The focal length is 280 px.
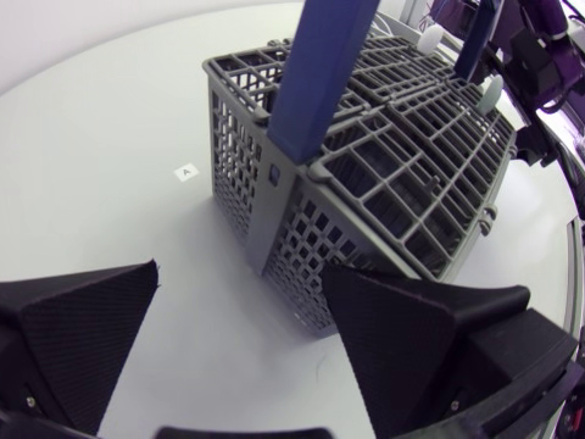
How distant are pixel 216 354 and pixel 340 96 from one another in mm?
161

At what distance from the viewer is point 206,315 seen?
0.558 feet

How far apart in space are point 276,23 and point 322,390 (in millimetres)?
593

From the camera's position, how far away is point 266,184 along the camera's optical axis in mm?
111

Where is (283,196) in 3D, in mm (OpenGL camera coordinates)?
(-3, 9, -104)

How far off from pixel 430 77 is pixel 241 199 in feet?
0.539

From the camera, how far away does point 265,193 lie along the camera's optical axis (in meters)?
0.115

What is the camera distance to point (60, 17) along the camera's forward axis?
0.762ft

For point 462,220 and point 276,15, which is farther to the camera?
point 276,15

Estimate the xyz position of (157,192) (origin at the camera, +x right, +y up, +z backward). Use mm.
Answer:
(-111, 22, -208)

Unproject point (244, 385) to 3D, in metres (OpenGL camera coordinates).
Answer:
(-0.026, -0.107, -0.152)

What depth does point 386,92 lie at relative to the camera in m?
0.134

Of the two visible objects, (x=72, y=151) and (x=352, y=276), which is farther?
(x=72, y=151)

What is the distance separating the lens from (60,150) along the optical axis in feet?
0.667

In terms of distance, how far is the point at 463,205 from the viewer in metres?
0.103

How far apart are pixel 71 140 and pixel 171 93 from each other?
0.429 feet

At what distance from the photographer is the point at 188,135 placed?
247 millimetres

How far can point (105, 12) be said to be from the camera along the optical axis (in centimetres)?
29.6

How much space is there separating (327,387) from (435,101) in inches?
7.70

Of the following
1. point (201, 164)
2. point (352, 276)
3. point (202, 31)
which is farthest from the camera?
point (202, 31)

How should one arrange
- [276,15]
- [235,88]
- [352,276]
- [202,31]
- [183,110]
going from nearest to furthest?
[352,276] < [235,88] < [183,110] < [202,31] < [276,15]

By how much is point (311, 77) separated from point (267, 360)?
163mm
